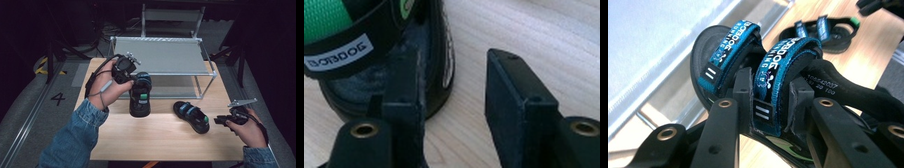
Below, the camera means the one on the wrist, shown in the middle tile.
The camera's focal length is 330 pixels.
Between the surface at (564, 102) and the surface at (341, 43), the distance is 0.12 m.
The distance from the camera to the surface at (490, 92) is 0.10 m.
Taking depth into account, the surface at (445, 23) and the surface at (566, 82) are 0.07 m apart.
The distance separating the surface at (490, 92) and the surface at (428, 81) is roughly 0.06 m.
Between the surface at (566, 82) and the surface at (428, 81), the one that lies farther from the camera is the surface at (566, 82).
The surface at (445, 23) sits 0.17 m from the camera.
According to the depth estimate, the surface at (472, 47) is 0.19 m from the camera.
